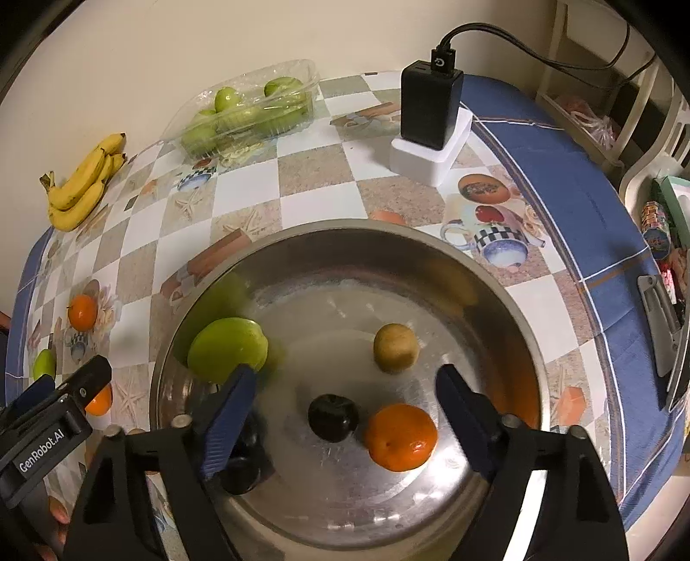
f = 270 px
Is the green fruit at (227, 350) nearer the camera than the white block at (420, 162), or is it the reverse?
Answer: The green fruit
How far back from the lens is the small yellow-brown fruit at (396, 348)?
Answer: 13 cm
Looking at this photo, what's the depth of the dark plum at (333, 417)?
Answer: 12 cm
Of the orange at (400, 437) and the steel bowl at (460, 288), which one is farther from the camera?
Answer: The steel bowl
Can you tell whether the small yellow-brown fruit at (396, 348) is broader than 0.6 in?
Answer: Yes
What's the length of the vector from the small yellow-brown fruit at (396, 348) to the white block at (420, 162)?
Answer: 15 cm
